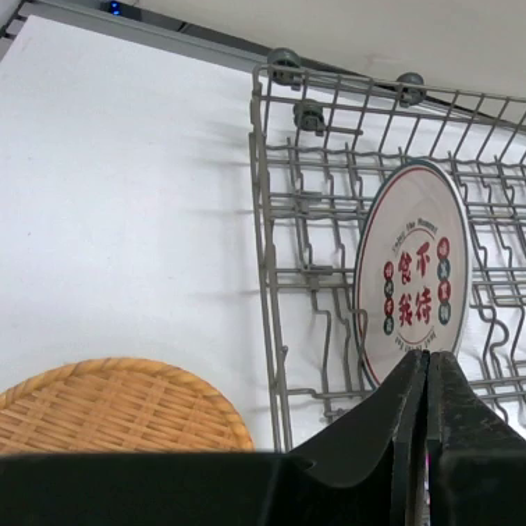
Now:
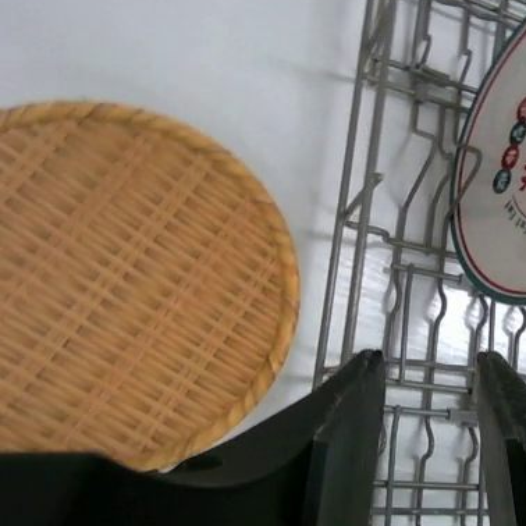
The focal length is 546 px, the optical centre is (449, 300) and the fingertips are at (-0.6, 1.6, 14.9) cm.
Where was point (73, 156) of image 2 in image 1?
[64, 406]
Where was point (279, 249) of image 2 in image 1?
[232, 426]
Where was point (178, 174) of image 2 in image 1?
[145, 395]
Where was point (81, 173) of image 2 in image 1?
[72, 416]
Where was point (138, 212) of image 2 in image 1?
[119, 432]
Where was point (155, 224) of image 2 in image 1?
[133, 437]
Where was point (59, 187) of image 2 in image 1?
[56, 431]
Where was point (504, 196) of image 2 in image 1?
[393, 335]
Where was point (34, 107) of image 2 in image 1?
[31, 380]
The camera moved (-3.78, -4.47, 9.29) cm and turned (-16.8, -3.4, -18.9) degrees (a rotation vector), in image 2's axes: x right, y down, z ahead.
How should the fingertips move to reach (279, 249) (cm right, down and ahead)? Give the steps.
In image 1: (232, 426)
Lens distortion: small
Corrected for the turn = (232, 426) rotated by (16.8, 3.4, 18.9) degrees = (267, 196)
Parallax in y = 196 - 249 = -53 px
Pixels from centre = 196 - 300 = -104 px
Depth = (focal length * move down - pixels from centre * move ahead) / parallax = (546 * (-4.47) - (-104) * 9.29) / (-53) = (-2440.62 - (-966.16)) / (-53) = -1474.46 / (-53) = 27.8 cm
Right of the camera = (x - centre x) * depth / focal length = (279 - 449) * 27.8 / 546 = -8.7 cm
Down from the camera = (y - centre y) * depth / focal length = (249 - 300) * 27.8 / 546 = -2.6 cm
Offset = (right, down, depth) - fingertips = (-8.7, -2.6, 27.8) - (-0.6, 1.6, 14.9) = (-8.1, -4.2, 12.9) cm
Is that point where the fingertips would close? no
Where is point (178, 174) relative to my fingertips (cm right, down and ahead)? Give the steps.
In image 1: (145, 395)
Lens distortion: small
Corrected for the turn = (145, 395) rotated by (16.8, 3.4, 18.9) degrees = (193, 139)
Parallax in y = 139 - 174 = -35 px
Pixels from centre = 139 - 300 = -161 px
Depth = (focal length * move down - pixels from centre * move ahead) / parallax = (546 * (-4.47) - (-161) * 9.29) / (-35) = (-2440.62 - (-1495.69)) / (-35) = -944.93 / (-35) = 27.0 cm
Right of the camera: about -13.6 cm
Down from the camera: about -6.3 cm
Offset = (right, down, depth) - fingertips = (-13.6, -6.3, 27.0) - (-0.6, 1.6, 14.9) = (-13.0, -7.9, 12.1) cm
Is that point where the fingertips would close? no
